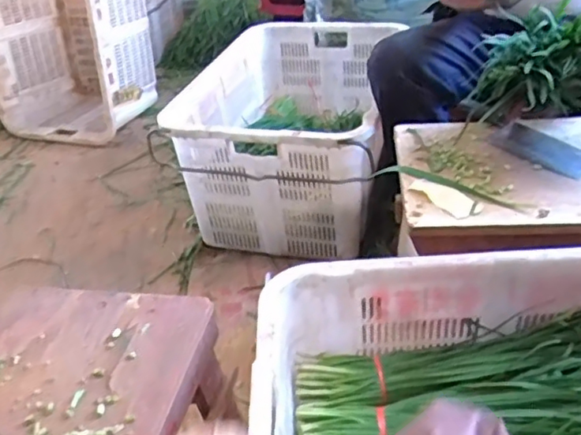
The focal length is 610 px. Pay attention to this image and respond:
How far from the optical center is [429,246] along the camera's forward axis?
2.948 ft

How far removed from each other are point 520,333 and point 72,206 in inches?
48.68

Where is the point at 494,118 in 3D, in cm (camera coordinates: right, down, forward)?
(36.4, -17.7, 108.3)

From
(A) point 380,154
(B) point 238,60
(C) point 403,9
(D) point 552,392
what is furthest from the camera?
(C) point 403,9

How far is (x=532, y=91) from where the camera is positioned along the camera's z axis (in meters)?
0.93

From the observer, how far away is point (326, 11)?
1.90 m

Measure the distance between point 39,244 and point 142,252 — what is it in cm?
27.2

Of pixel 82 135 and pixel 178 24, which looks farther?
pixel 178 24

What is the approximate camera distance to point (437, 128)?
3.607 ft

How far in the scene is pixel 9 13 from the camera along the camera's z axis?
1973mm

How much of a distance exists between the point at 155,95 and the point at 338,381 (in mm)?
1508

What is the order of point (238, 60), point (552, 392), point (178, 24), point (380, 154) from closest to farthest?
point (552, 392) → point (380, 154) → point (238, 60) → point (178, 24)

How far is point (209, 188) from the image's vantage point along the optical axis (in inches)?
53.38

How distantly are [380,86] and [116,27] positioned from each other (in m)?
1.03

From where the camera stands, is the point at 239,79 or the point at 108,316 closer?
the point at 108,316

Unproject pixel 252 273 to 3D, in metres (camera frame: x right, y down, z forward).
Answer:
(-0.088, 0.128, 1.402)

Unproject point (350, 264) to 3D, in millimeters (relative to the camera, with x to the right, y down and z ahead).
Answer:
(83, 66, 849)

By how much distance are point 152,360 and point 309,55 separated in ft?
3.91

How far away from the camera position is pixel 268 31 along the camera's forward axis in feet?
5.59

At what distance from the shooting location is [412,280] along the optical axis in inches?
33.67

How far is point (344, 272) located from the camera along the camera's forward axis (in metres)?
0.84

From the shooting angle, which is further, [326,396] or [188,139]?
[188,139]

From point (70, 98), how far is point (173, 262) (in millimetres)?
1086
